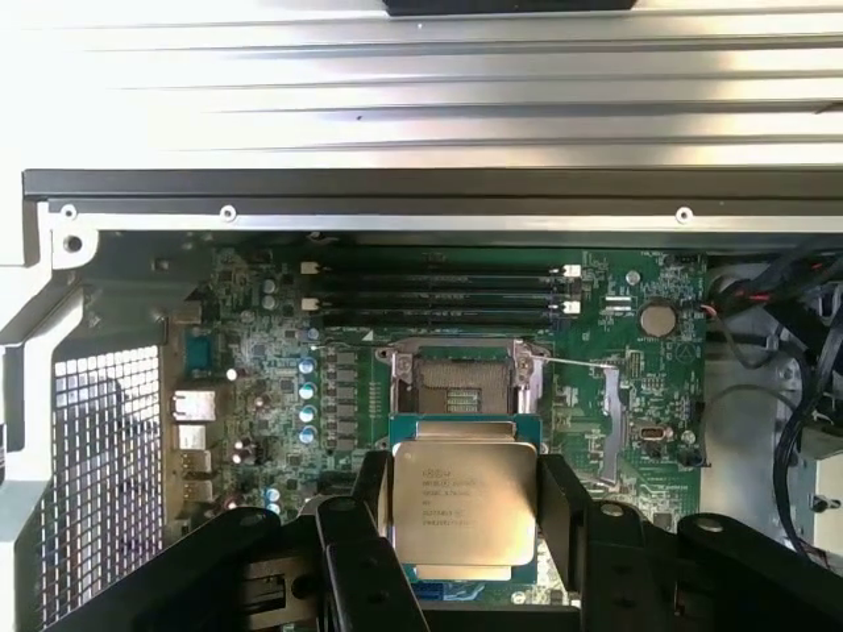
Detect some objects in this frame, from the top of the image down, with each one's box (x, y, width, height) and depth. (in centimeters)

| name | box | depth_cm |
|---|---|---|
| black cable bundle | [710, 238, 133, 79] | 29.6 |
| green computer motherboard | [186, 244, 520, 285] | 31.2 |
| metal CPU socket | [375, 337, 173, 78] | 30.9 |
| metal CPU socket | [393, 420, 144, 161] | 13.9 |

